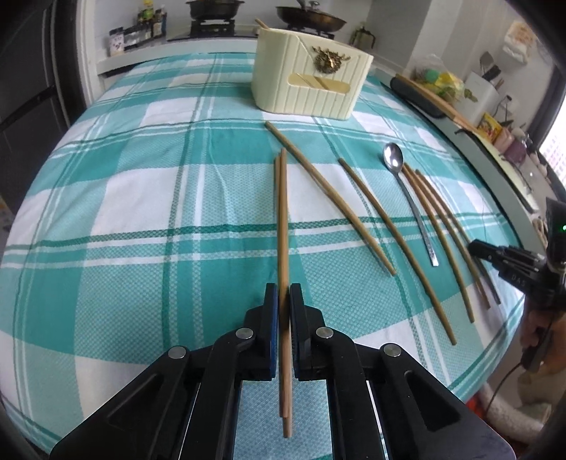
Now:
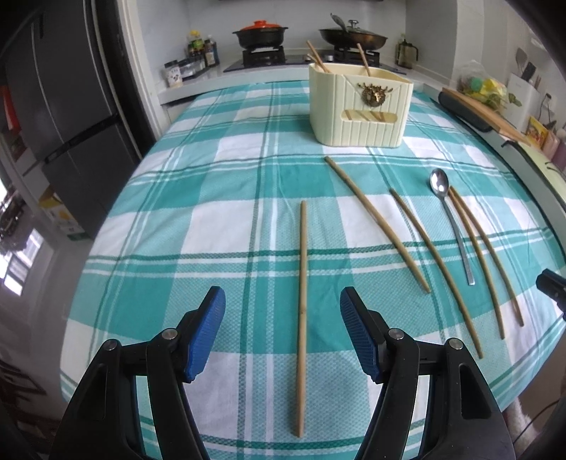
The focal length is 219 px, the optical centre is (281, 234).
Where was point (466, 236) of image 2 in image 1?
[424, 214]
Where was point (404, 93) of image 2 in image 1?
[362, 64]
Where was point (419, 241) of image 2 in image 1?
[376, 216]
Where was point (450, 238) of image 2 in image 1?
[408, 215]
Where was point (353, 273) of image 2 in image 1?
[301, 254]
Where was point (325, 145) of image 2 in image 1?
[266, 112]
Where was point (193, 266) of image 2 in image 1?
[103, 251]
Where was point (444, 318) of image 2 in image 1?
[412, 304]
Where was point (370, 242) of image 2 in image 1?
[319, 216]
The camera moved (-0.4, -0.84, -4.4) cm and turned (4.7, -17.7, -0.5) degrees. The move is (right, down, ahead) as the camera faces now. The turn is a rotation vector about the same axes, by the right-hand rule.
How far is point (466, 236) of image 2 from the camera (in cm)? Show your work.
In image 1: (424, 214)
Lens distortion: too large to triangulate
Depth ≈ 20.1 cm
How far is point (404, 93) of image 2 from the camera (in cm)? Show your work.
In image 1: (362, 64)
Lens distortion: too large to triangulate
Depth ≈ 24.0 cm
